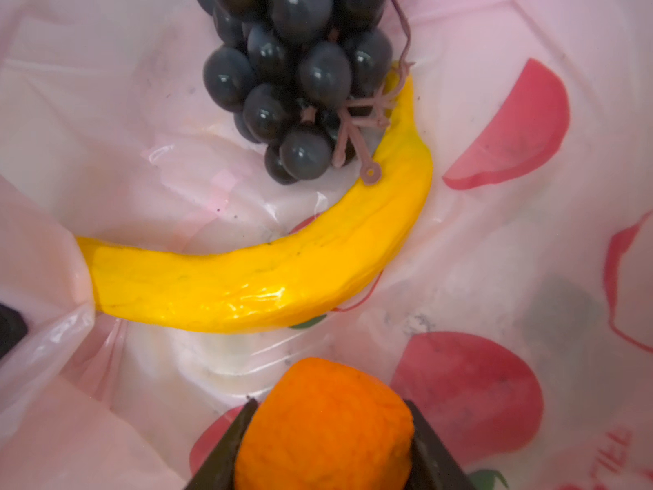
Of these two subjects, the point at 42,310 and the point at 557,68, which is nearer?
the point at 42,310

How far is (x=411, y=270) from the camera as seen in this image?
0.372ft

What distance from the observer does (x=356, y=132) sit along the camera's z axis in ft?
0.332

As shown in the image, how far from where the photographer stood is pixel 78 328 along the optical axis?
0.095m

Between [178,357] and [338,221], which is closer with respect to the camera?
[338,221]

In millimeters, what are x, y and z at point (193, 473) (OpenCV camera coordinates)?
(-58, 94, 116)

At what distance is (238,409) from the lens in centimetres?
11.7

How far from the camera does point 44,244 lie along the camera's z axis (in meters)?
0.093

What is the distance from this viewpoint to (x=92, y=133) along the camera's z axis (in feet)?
0.480

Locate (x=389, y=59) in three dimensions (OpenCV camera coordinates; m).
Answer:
(0.022, -0.060, 0.098)

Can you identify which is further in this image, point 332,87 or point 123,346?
point 123,346

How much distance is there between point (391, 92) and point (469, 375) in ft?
0.348

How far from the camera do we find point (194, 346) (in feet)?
0.406

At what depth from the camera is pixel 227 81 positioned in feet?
0.322

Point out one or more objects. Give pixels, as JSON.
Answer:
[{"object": "small orange", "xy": [321, 433]}]

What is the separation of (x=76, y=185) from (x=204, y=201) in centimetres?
7.3

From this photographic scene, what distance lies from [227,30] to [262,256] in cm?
8.3

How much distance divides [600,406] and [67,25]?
30.2 centimetres
